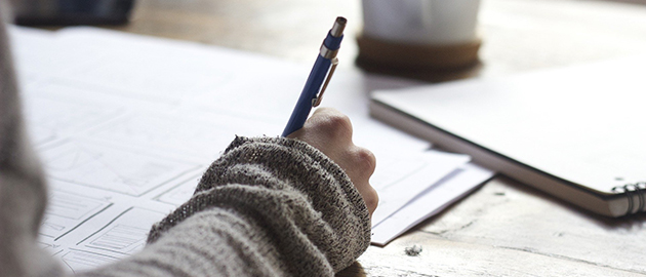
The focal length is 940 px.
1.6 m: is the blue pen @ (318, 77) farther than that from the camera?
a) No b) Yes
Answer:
a) No
